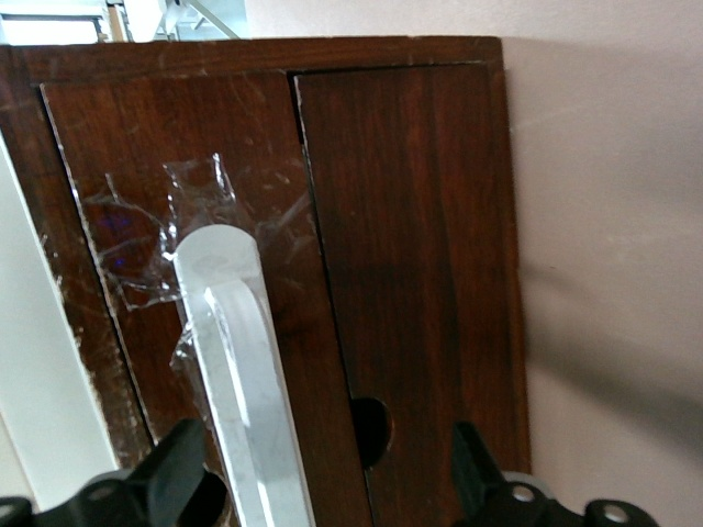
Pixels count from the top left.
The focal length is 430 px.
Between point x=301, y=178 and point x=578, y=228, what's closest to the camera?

Point x=301, y=178

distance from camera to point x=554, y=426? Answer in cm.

About 25.6 cm

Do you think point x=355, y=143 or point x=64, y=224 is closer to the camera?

Point x=64, y=224

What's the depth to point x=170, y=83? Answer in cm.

About 14.9 cm

